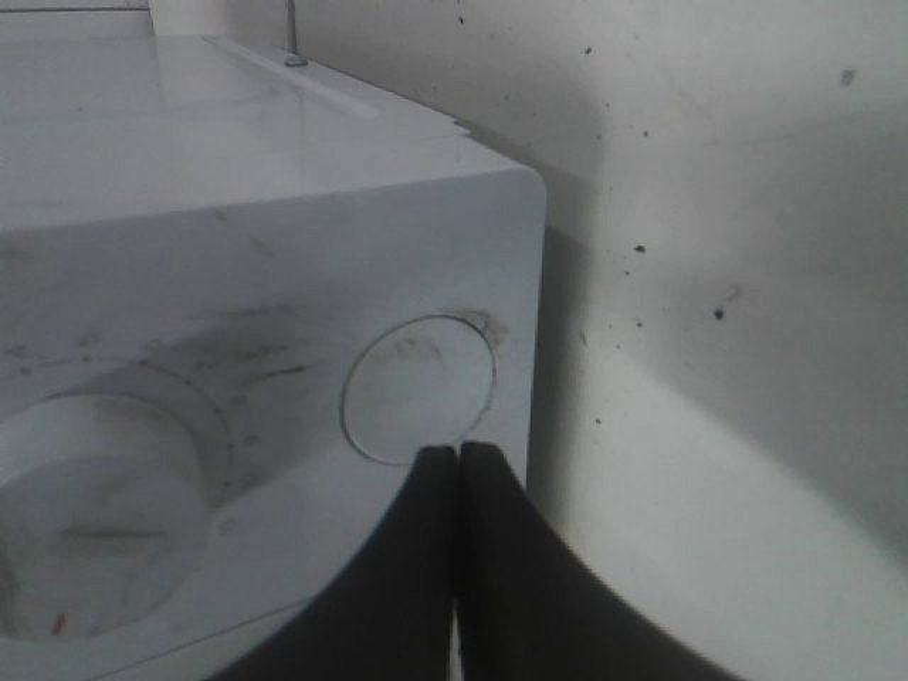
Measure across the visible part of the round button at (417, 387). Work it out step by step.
Real size ≈ 3.7 cm
Opposite edges: (340, 421), (494, 354)
Size in pixels = √((494 - 340)² + (421 - 354)²) = 168 px
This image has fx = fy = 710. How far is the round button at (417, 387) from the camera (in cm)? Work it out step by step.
Distance from the camera = focal length × real size / size in pixels = 710 × 3.7 / 168 = 15.6 cm
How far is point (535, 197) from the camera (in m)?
0.149
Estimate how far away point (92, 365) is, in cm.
11.8
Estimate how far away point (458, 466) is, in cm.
10.7
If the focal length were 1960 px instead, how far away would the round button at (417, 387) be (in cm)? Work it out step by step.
Distance from the camera = focal length × real size / size in pixels = 1960 × 3.7 / 168 = 43.2 cm
